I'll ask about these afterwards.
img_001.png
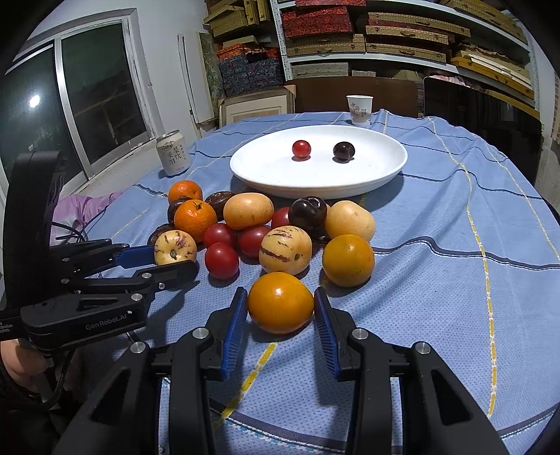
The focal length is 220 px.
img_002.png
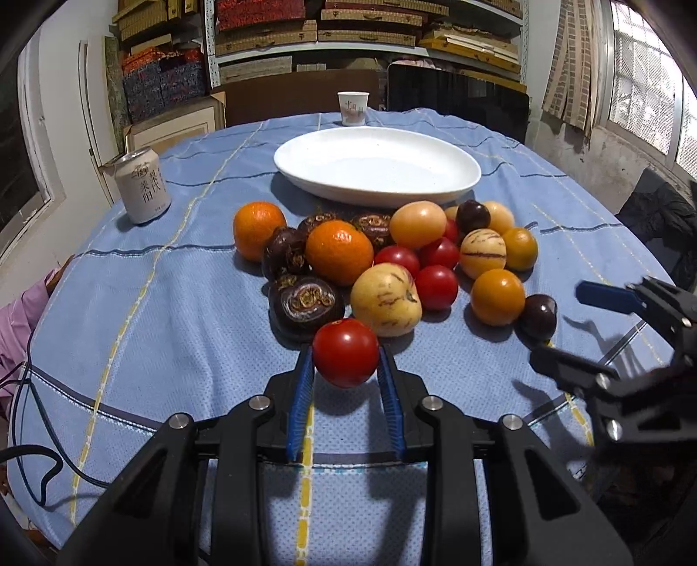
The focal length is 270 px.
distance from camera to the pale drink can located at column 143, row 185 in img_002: 0.234 metres
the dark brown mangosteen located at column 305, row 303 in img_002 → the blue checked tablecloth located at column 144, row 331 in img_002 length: 0.126 metres
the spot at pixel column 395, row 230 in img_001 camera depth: 0.188 metres
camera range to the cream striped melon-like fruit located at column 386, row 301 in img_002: 0.134 metres
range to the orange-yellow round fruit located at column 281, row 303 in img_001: 0.110 metres
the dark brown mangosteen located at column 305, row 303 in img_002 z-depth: 0.149 metres
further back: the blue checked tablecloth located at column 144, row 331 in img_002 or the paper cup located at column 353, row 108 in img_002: The paper cup
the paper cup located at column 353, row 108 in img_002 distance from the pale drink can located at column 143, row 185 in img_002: 0.470 metres
